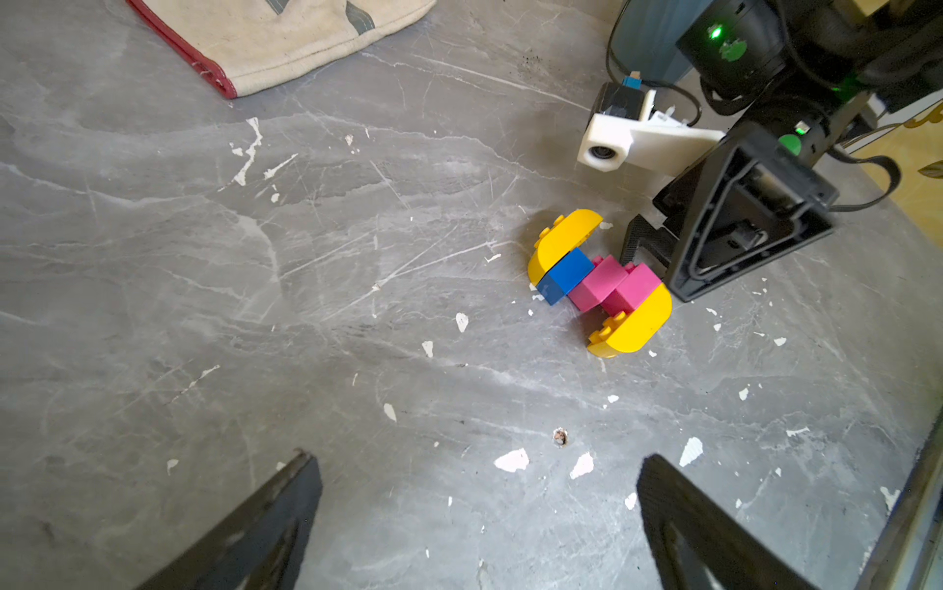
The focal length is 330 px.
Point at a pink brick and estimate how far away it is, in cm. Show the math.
Location: (630, 293)
Edges: (609, 314), (651, 271)
Apparent span = √((651 - 609)² + (314 - 271)²) = 60 px
Physical span ≈ 4.2 cm
Distance = focal length × physical span / apparent span = 330 × 4.2 / 60 = 23.1 cm
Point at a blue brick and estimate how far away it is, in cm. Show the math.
Location: (574, 267)
Edges: (543, 296), (586, 256)
Apparent span = √((586 - 543)² + (296 - 256)²) = 59 px
Physical span ≈ 4.1 cm
Distance = focal length × physical span / apparent span = 330 × 4.1 / 59 = 22.9 cm
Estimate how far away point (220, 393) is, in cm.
18.2
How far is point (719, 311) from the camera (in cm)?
30.2
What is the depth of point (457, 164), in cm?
29.0
